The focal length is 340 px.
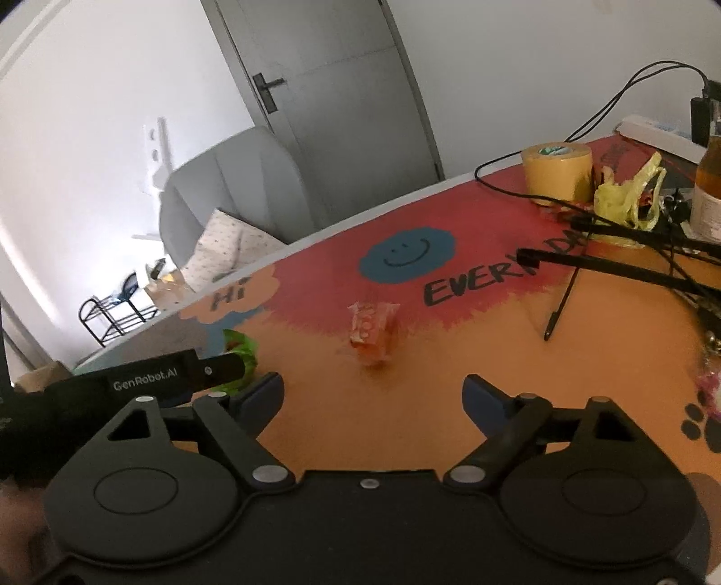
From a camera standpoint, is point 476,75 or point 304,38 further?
point 304,38

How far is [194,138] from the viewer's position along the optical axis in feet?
4.811

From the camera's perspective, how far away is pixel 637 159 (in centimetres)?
32.8

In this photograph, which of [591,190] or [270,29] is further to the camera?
[270,29]

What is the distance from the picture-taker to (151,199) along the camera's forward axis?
61.42 inches

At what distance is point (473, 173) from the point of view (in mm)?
430

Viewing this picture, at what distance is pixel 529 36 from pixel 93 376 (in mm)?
1042

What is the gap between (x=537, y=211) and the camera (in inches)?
12.01

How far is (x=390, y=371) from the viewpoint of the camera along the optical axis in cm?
22.0

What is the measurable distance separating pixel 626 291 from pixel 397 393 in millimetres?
179

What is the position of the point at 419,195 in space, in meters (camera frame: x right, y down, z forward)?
(0.065, -0.133, 0.424)

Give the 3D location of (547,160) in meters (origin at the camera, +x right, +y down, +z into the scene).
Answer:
(0.172, -0.132, 0.275)

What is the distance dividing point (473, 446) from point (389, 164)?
6.006ft

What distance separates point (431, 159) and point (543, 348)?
6.031ft

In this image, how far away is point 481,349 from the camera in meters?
0.206

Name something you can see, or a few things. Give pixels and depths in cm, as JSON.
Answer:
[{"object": "orange snack packet", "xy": [373, 335], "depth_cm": 21.8}]

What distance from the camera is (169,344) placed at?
1.163ft

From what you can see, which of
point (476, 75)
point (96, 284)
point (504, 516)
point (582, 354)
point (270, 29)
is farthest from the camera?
point (96, 284)
